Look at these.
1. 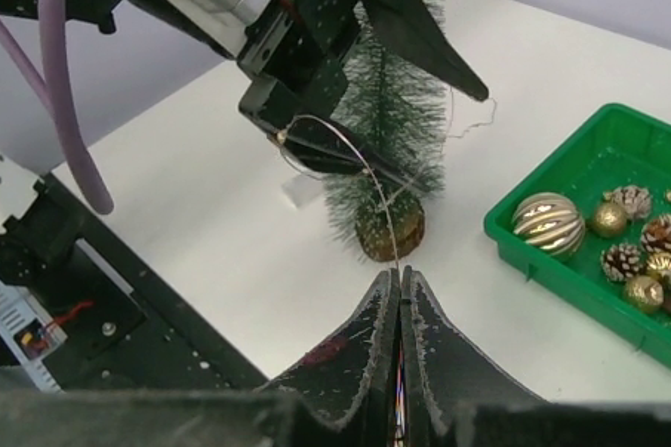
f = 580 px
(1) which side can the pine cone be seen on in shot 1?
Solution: right
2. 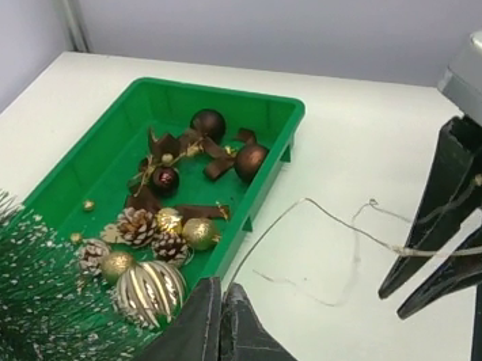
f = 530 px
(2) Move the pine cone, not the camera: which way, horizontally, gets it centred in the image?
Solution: right
